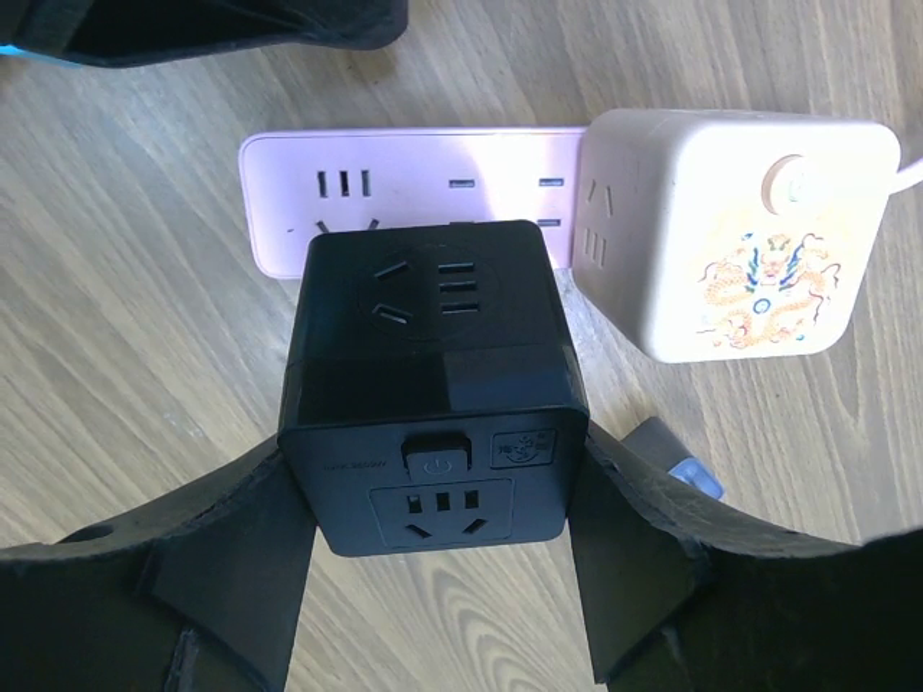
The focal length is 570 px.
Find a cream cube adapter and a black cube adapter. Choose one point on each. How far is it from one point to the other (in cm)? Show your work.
Cream cube adapter: pixel (726, 229), depth: about 12.4 cm
Black cube adapter: pixel (434, 424), depth: about 10.5 cm
Difference in the image plane: about 7.5 cm
Depth difference = 12.4 - 10.5 = 1.9 cm
Distance = sqrt(difference in the image plane^2 + depth difference^2) = sqrt(7.5^2 + 1.9^2) = 7.7 cm
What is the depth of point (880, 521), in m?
0.290
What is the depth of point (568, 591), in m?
0.282
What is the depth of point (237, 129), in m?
0.184
